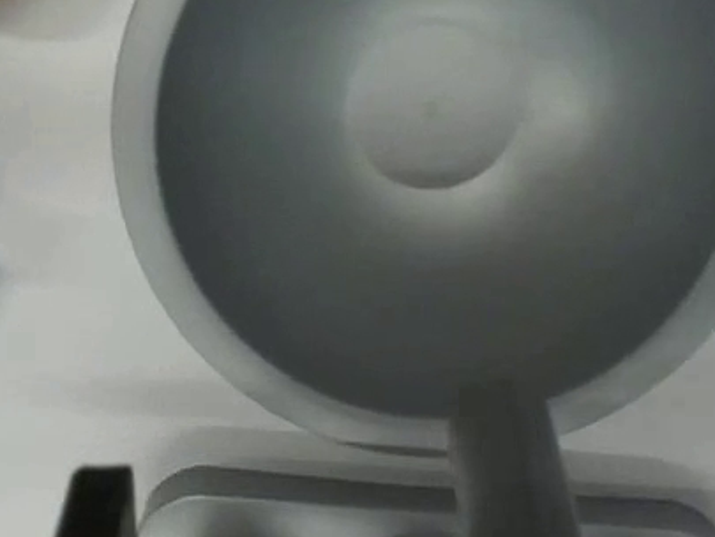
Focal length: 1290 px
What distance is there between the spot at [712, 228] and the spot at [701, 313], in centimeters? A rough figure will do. 2 cm
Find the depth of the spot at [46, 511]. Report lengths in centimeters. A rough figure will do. 35 cm
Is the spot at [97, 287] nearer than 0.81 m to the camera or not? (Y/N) Y
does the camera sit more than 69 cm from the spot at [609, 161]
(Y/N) N
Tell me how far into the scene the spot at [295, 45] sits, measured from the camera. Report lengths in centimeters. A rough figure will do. 33 cm
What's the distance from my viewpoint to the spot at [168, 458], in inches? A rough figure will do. 14 in
